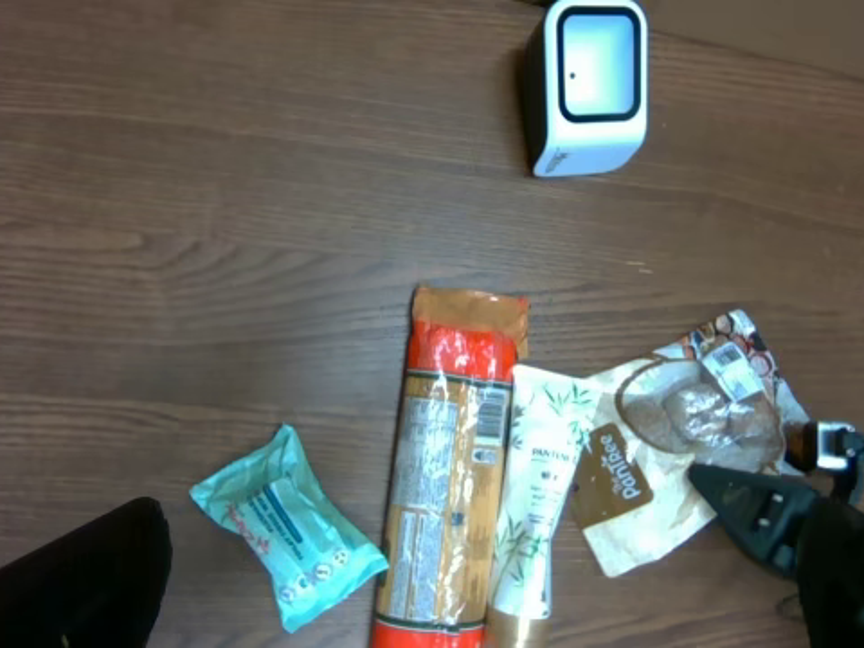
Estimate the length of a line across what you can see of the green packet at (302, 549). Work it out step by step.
Real span ≈ 12.5 cm
Opposite edges: (239, 459), (339, 600)
Apparent span = √((339 - 239)² + (600 - 459)²) = 173 px
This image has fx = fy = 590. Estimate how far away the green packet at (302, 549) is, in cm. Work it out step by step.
Distance = focal length × real span / apparent span = 590 × 12.5 / 173 = 42.6 cm
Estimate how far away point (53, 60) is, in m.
0.44
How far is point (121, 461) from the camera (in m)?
0.42
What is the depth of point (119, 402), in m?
0.42
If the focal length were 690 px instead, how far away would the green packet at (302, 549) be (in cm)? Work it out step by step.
Distance = focal length × real span / apparent span = 690 × 12.5 / 173 = 49.9 cm
